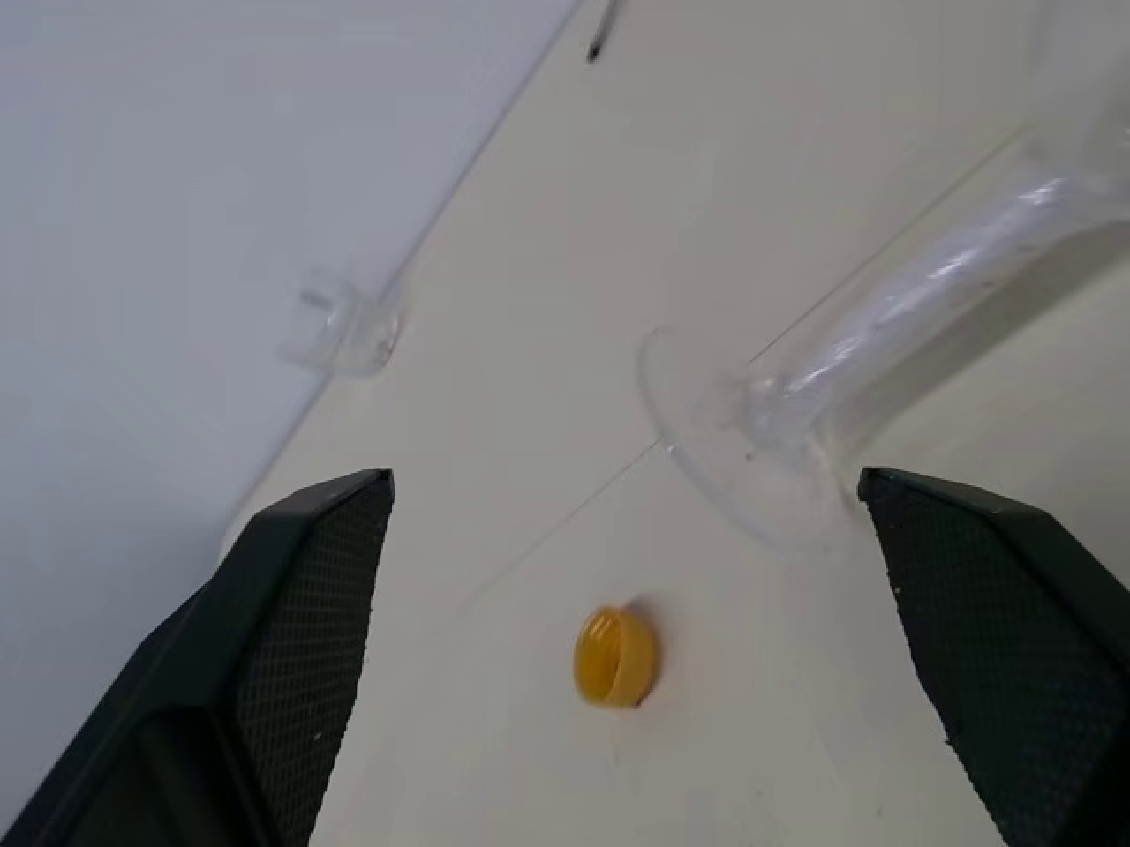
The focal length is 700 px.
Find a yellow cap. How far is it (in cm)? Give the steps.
Location: (618, 648)
Edges: (616, 609), (616, 706)
Apparent size = 706 - 609 = 97 px
Physical size ≈ 3.0 cm
Depth = focal length × physical size / apparent size = 700 × 3.0 / 97 = 21.6 cm
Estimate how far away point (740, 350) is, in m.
0.240
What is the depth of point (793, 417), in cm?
20.6
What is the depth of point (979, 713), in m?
0.075
